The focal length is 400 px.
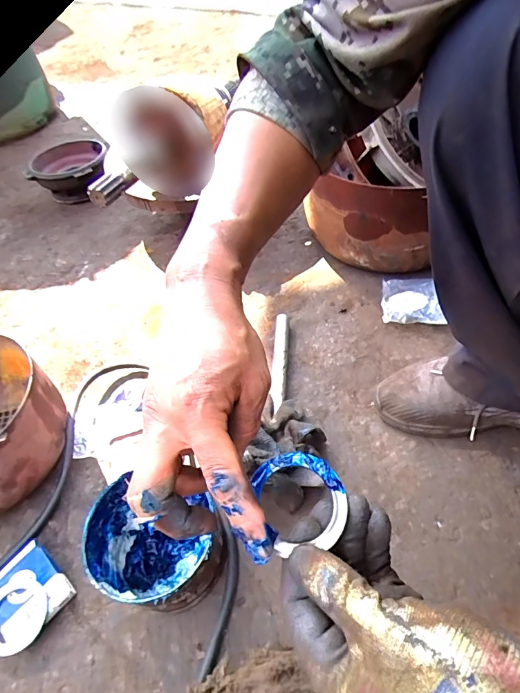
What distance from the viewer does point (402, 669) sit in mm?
176

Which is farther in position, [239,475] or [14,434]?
[14,434]

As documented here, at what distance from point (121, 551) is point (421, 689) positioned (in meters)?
0.358

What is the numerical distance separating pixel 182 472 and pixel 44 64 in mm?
2043

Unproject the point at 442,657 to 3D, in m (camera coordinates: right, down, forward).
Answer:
(0.080, 0.136, 0.174)

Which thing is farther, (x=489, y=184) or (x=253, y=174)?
(x=253, y=174)

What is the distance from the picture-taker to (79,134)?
1.191 meters

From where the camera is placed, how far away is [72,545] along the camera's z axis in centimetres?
45.8

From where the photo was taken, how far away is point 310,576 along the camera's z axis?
222 mm

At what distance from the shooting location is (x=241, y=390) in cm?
25.5

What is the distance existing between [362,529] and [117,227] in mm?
802

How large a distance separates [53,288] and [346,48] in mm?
657

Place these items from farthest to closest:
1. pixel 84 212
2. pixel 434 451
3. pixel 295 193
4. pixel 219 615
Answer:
pixel 84 212 → pixel 434 451 → pixel 219 615 → pixel 295 193

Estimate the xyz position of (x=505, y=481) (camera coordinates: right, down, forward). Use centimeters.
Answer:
(28.6, 15.8, 46.6)

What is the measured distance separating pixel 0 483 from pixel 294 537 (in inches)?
14.19

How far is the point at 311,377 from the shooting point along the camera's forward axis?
57.9 centimetres

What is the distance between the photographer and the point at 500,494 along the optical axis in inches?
18.01

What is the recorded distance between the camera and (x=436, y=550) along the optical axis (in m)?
0.430

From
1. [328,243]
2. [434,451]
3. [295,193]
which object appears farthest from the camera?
[328,243]

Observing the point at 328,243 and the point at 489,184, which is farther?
the point at 328,243

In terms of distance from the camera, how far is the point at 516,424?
1.626 ft

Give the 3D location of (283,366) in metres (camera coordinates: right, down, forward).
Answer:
(0.034, 0.029, 0.570)

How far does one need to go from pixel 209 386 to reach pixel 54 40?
211.7cm
